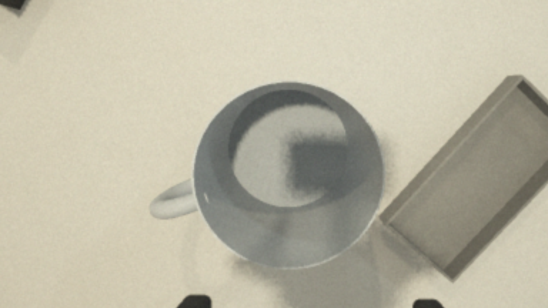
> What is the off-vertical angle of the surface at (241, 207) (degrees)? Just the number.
3
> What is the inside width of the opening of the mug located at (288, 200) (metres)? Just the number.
0.09
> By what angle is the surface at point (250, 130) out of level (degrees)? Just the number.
0
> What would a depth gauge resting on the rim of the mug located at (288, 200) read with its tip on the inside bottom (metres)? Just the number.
0.09
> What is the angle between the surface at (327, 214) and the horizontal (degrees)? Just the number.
87
